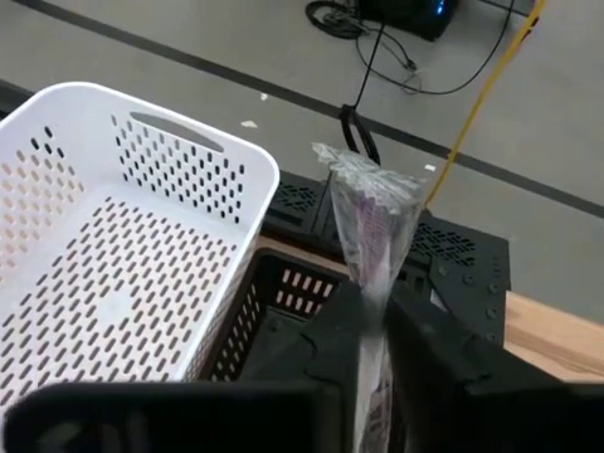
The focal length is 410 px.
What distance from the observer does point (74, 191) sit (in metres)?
0.288

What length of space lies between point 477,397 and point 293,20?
2136 millimetres

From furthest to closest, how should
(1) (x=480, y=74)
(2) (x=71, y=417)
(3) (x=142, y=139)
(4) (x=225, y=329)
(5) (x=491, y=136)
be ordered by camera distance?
(1) (x=480, y=74)
(5) (x=491, y=136)
(3) (x=142, y=139)
(4) (x=225, y=329)
(2) (x=71, y=417)

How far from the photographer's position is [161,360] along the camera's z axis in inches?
9.75

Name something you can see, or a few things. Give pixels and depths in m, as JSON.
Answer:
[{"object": "wrapper", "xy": [370, 296], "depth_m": 0.099}]

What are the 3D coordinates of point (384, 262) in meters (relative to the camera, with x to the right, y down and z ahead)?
(0.020, 0.009, 0.099)

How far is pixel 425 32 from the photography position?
2.039 metres

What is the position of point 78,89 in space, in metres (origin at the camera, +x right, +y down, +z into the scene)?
(-0.129, -0.079, 0.245)

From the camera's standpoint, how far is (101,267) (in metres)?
0.277

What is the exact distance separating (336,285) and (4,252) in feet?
0.658

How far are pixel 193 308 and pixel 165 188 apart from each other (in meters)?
0.087

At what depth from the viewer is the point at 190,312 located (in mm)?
265

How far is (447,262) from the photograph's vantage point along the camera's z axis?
0.961 ft

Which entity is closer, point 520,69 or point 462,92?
point 462,92

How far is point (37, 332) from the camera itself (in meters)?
0.251

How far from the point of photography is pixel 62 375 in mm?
241

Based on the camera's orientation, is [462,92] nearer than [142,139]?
No

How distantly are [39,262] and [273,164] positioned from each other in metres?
0.166
